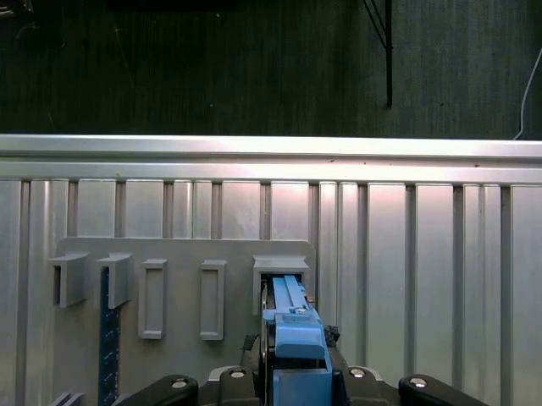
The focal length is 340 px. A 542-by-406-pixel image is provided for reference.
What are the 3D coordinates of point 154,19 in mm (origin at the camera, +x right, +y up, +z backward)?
(-391, 627, -1110)

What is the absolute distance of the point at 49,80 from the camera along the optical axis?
1107 mm

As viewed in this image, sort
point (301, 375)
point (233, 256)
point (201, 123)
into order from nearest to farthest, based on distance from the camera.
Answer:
point (301, 375), point (233, 256), point (201, 123)

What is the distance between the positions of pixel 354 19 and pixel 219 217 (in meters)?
1.113

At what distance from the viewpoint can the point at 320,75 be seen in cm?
111.2

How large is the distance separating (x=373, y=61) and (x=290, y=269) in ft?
3.566

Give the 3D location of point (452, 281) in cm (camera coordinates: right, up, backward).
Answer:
(14.9, -6.1, -27.2)

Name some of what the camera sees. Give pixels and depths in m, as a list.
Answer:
- disk [292, 326]: 0.119 m

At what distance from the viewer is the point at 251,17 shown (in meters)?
1.115

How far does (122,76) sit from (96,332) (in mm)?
1061

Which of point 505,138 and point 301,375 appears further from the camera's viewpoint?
point 505,138

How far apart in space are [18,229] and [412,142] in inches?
13.04

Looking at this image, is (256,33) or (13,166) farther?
(256,33)

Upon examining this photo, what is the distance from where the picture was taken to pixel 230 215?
0.890 feet

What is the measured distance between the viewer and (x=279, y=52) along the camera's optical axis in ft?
3.651

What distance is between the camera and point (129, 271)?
25.9cm

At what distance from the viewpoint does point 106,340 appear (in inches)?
9.50

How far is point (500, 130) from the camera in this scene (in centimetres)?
112.3
